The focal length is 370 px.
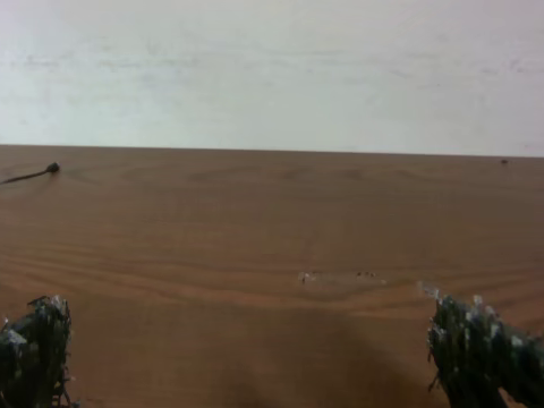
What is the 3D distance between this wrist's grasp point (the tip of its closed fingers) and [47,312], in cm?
4.7

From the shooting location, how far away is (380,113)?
581 mm

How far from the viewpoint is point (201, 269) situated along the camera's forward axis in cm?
36.4

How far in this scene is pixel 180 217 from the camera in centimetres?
44.2

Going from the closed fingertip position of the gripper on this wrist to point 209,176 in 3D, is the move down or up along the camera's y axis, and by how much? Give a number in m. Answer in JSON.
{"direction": "up", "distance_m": 0.075}

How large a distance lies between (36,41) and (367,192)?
553mm

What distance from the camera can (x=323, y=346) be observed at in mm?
292

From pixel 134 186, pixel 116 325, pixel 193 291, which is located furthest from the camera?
pixel 134 186

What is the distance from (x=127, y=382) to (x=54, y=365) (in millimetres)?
200

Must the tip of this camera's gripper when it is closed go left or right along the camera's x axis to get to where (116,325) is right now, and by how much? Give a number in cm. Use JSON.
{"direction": "left", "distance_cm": 12.3}

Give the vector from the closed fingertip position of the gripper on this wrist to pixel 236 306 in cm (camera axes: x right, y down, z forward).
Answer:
(-2.4, 5.6, 22.9)

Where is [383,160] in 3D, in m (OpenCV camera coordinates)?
(0.173, -0.068, 0.591)

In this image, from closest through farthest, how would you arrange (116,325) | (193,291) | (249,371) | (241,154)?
(249,371)
(116,325)
(193,291)
(241,154)

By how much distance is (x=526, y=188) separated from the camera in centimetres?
52.2

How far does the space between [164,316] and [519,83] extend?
575 millimetres

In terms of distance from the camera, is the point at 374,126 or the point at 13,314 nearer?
the point at 13,314

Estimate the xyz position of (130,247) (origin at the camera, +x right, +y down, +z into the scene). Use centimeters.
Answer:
(-15.4, 4.8, 38.9)

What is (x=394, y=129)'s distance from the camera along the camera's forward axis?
59.2cm

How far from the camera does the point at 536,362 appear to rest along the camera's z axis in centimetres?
6.7

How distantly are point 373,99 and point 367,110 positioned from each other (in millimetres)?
18

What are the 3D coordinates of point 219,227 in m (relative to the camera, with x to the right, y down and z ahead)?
(-0.063, 0.027, 0.428)

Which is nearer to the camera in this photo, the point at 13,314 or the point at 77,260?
the point at 13,314

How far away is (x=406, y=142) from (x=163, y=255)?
0.423m

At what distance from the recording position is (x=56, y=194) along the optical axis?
1.575ft

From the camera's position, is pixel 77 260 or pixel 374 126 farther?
pixel 374 126

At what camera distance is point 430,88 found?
1.840 feet

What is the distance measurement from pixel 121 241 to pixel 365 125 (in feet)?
1.323
